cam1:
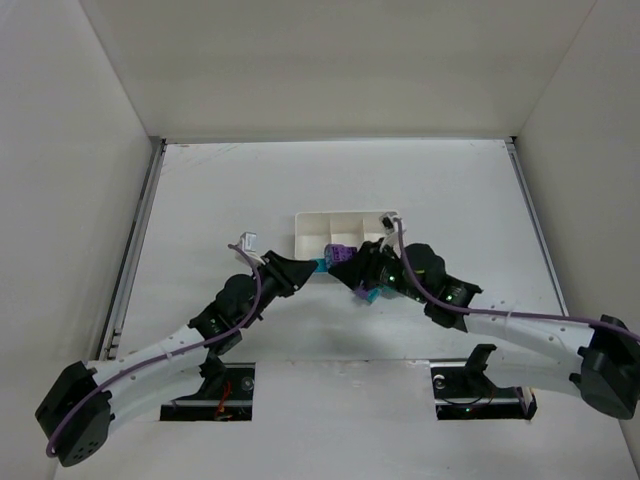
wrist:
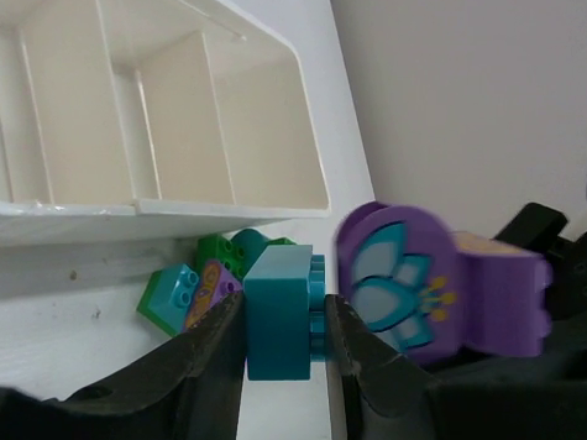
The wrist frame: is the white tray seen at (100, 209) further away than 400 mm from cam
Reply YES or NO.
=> NO
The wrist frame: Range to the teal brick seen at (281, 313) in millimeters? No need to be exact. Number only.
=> 137
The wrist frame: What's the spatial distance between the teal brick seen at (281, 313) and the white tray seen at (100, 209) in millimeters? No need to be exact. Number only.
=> 96
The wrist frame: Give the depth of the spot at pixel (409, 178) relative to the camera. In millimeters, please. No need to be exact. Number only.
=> 789
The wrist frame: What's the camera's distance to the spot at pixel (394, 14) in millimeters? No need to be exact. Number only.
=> 812
